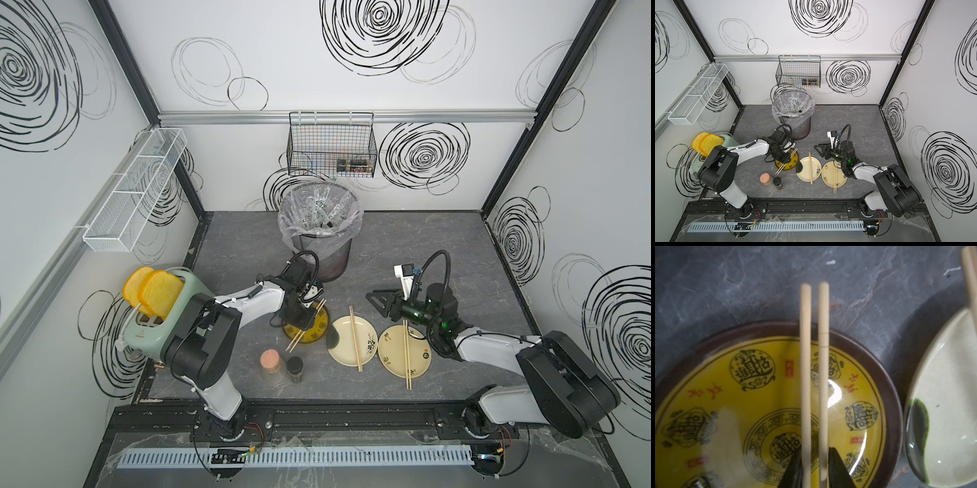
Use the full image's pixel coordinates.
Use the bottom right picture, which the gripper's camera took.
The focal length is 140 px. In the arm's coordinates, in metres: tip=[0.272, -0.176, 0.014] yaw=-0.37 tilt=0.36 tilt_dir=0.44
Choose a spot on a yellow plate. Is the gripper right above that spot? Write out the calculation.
Yellow plate: pixel (713, 398)
Going straight down, the gripper lands at: (815, 453)
Gap right in the image ≈ -0.055 m
Gap up in the image ≈ 0.042 m
Image right, in the arm's axes = (cos(yaw), sin(yaw)) = (cos(-0.37), sin(-0.37)) = (0.932, -0.362)
Image up, in the arm's axes = (-sin(yaw), cos(yaw)) = (0.362, 0.932)
Move = gap right * image right + gap up * image up = -0.055 * (0.932, -0.362) + 0.042 * (0.362, 0.932) = (-0.036, 0.059) m
Target = tip + move = (0.272, -0.176) + (-0.036, 0.059) = (0.236, -0.117) m
Distance to move = sqrt((-0.036)^2 + 0.059^2) = 0.069 m
Lined up (within 0.02 m)? 0.069 >= 0.02, so no
